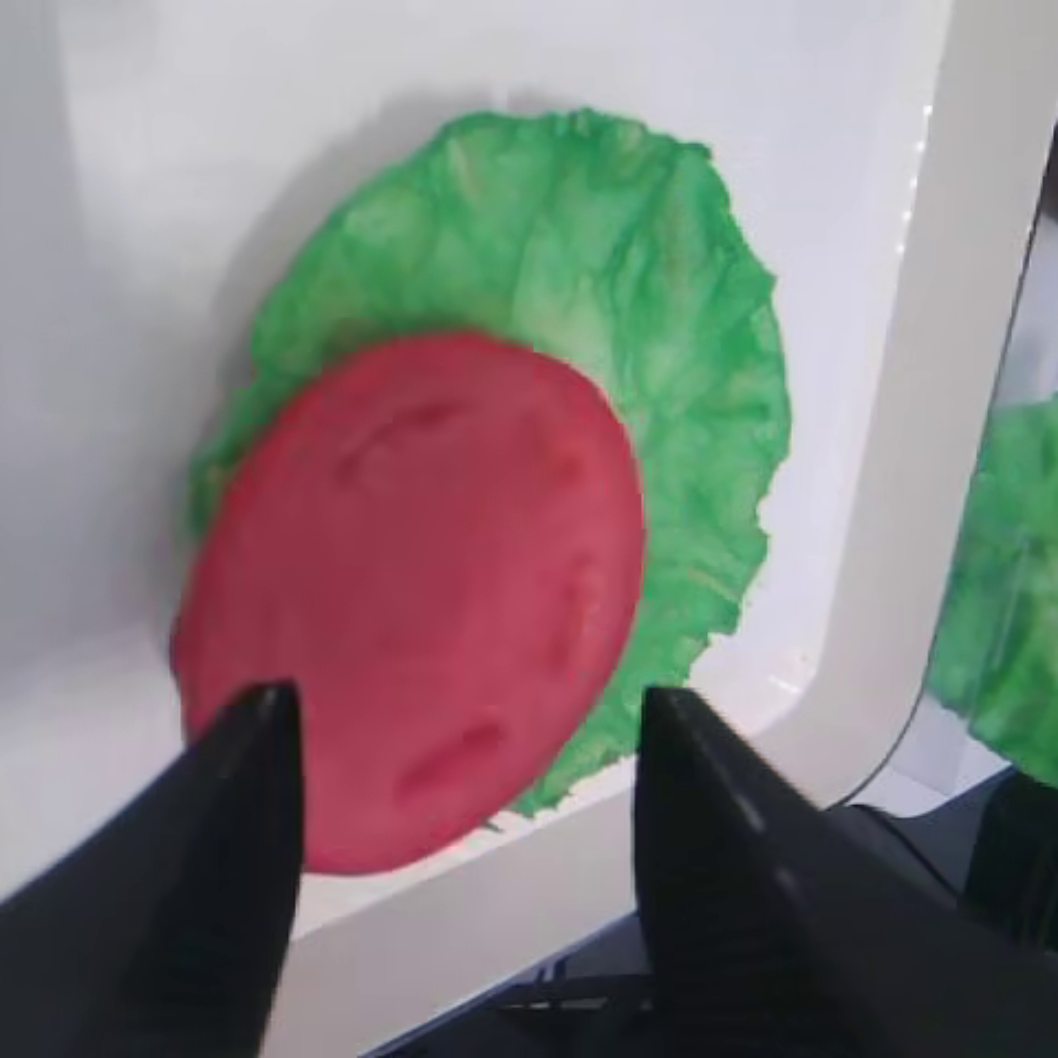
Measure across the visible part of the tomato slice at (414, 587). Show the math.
Physical span ≈ 6.5 cm
Edges: (269, 426), (560, 749)
Span in pixels = √((560 - 269)² + (749 - 426)²) = 435 px
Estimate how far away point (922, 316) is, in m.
0.249
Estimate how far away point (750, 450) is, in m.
0.203
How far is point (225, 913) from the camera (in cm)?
8.7
